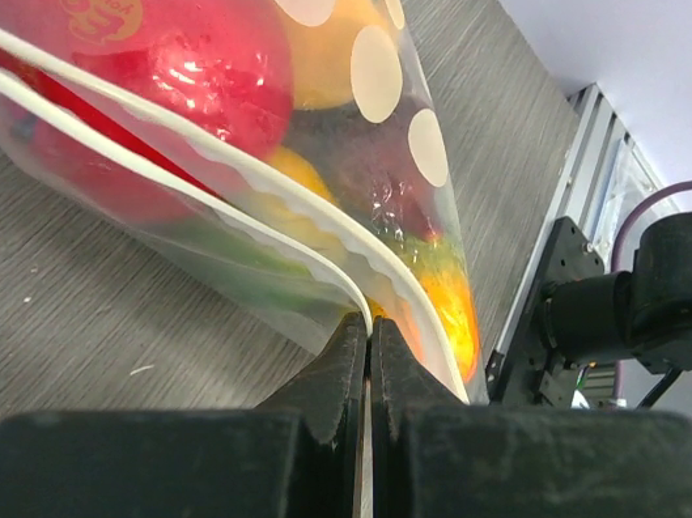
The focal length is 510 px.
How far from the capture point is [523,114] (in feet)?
1.485

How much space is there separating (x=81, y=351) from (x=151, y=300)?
3.4 cm

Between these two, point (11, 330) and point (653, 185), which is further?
point (653, 185)

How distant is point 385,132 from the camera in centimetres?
17.2

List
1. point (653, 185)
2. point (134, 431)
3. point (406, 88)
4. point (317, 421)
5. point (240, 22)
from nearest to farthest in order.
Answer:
point (134, 431), point (317, 421), point (240, 22), point (406, 88), point (653, 185)

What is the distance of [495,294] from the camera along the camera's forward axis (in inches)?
14.50

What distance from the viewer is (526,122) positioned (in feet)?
1.485

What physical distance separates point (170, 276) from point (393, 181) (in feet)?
0.390

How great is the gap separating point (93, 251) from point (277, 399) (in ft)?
0.540

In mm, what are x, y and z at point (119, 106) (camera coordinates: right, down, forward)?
(-47, -32, 110)

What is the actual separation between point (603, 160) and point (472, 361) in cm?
43.1

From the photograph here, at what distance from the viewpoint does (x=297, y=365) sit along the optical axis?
262mm

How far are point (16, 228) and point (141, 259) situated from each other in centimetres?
4.8

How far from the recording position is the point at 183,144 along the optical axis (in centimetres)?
11.5

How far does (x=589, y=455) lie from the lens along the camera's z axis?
0.032m

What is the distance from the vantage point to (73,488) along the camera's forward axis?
32 mm

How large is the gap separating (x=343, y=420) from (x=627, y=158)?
591mm

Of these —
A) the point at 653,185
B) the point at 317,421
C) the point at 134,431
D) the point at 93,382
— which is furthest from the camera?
the point at 653,185

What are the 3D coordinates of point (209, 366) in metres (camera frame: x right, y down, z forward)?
(-0.062, 0.049, 0.236)

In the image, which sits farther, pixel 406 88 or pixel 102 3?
pixel 406 88

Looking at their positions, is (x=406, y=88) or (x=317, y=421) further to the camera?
(x=406, y=88)

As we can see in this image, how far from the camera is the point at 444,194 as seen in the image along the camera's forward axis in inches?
7.69

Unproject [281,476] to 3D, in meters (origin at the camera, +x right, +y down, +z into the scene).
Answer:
(-0.004, 0.014, 0.034)
